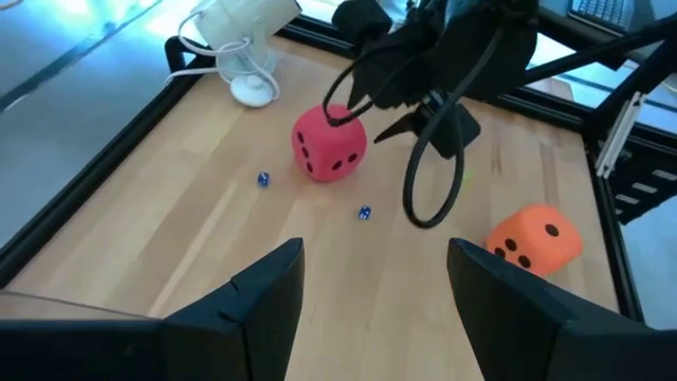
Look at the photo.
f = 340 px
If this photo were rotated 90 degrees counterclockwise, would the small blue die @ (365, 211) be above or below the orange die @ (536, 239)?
below
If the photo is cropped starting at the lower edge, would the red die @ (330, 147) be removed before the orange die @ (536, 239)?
no
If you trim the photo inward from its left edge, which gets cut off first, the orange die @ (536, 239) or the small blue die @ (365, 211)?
the small blue die
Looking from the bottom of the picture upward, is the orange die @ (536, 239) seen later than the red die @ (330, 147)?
no
